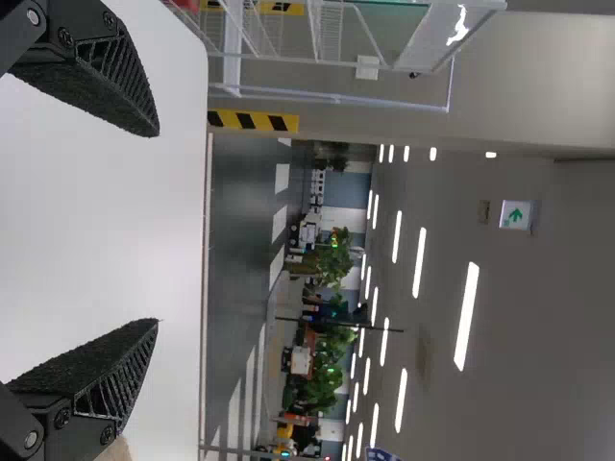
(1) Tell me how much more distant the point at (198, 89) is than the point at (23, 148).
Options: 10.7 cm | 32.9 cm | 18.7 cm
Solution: 32.9 cm
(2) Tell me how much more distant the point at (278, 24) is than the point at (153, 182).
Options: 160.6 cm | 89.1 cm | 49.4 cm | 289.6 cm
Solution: 160.6 cm
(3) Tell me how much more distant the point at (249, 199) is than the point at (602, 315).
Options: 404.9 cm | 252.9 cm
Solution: 252.9 cm
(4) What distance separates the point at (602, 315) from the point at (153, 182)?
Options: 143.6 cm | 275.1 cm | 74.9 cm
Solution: 275.1 cm
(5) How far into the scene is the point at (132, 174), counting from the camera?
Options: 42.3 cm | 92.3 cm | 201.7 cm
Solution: 42.3 cm
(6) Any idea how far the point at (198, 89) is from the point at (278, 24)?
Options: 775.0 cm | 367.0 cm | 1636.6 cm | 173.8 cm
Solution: 173.8 cm
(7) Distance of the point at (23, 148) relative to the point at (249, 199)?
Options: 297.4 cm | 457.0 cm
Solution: 457.0 cm
